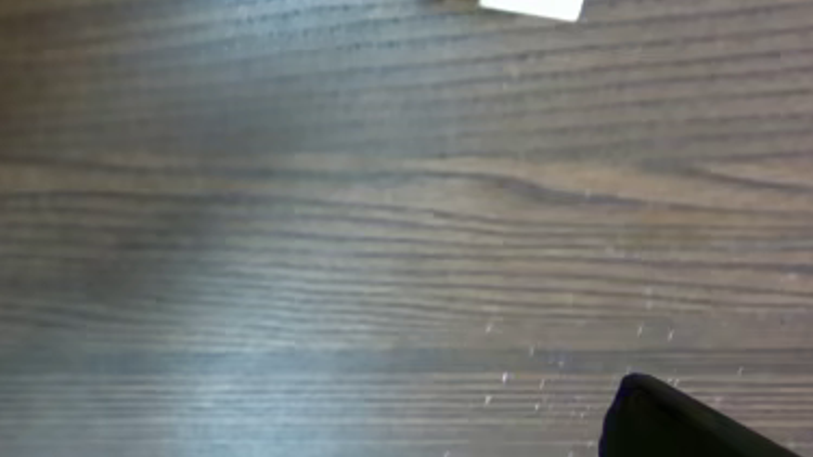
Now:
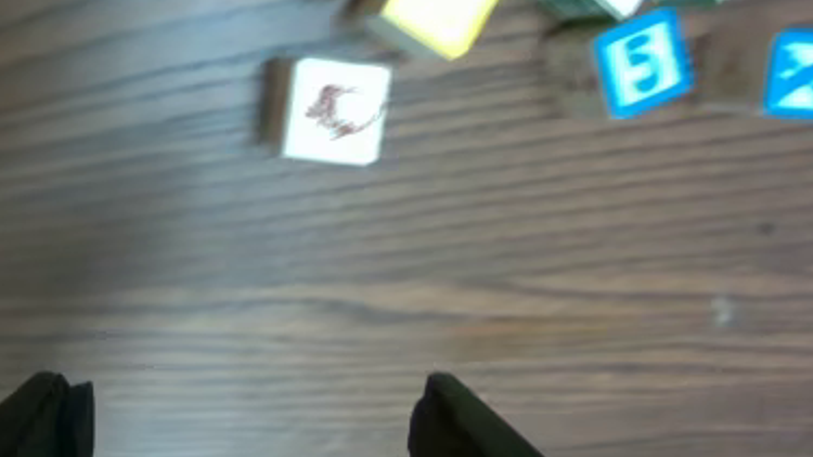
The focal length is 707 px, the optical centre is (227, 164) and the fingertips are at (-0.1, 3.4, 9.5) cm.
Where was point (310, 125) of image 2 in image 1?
out of view
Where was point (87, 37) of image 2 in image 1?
out of view
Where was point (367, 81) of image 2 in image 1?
out of view
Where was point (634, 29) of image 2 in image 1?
out of view
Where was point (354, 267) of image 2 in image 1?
[528, 142]
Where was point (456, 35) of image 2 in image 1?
out of view
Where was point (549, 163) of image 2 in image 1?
[762, 36]
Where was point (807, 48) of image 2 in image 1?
out of view
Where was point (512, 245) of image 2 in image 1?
[707, 128]
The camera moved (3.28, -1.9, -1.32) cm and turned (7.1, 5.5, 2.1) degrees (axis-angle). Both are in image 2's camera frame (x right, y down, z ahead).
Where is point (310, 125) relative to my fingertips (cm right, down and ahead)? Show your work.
In image 1: out of view, so can't triangulate
Depth ≈ 22.0 cm
Right of the camera = (x − centre x) × depth / focal length = (310 − 227) × 22.0 / 707 = 2.6 cm
Down from the camera = (y − centre y) × depth / focal length = (125 − 164) × 22.0 / 707 = -1.2 cm
Offset = (right, down, depth) − fingertips = (2.6, -1.2, 22.0) − (-0.1, 3.4, 9.5) = (2.7, -4.6, 12.5) cm
Between the fingers? no
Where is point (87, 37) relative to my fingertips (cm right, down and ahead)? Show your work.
In image 1: out of view, so can't triangulate
Depth ≈ 23.3 cm
Right of the camera = (x − centre x) × depth / focal length = (87 − 227) × 23.3 / 707 = -4.6 cm
Down from the camera = (y − centre y) × depth / focal length = (37 − 164) × 23.3 / 707 = -4.2 cm
Offset = (right, down, depth) − fingertips = (-4.6, -4.2, 23.3) − (-0.1, 3.4, 9.5) = (-4.5, -7.6, 13.8) cm
Between the fingers? no
